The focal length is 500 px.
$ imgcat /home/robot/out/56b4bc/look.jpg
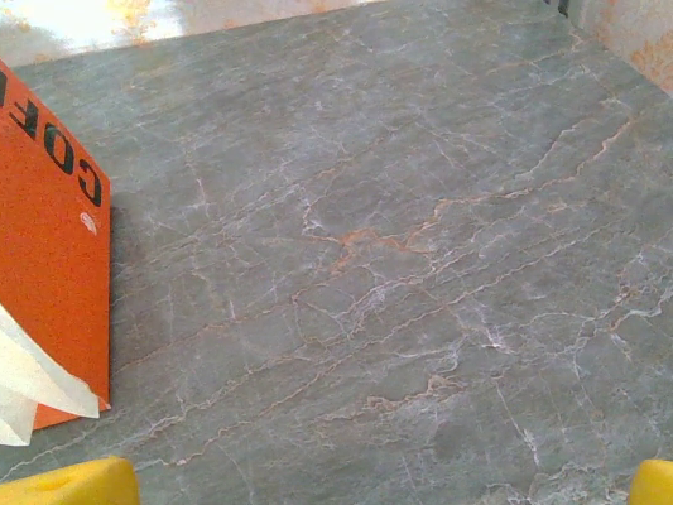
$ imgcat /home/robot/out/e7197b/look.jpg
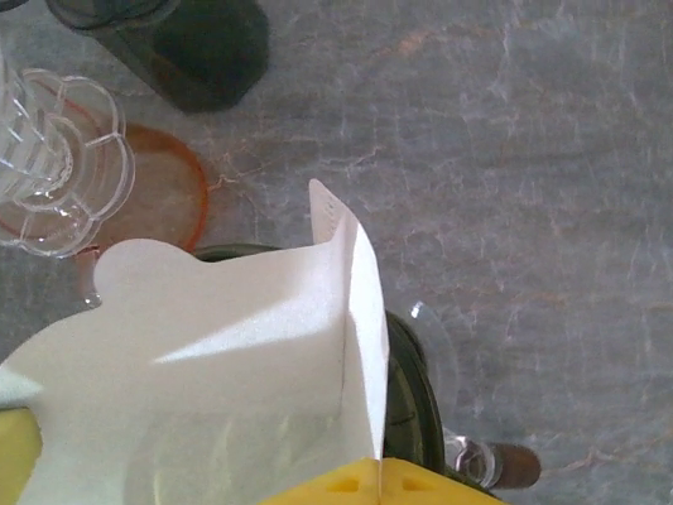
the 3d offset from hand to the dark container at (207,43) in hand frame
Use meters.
Left 0.101m, up 0.081m, forward 0.249m
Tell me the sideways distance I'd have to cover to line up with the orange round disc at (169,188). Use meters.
Left 0.147m
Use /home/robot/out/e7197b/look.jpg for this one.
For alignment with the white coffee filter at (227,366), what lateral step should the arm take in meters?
Left 0.038m
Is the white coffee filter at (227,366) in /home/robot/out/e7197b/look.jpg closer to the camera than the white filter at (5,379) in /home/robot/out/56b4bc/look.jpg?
Yes
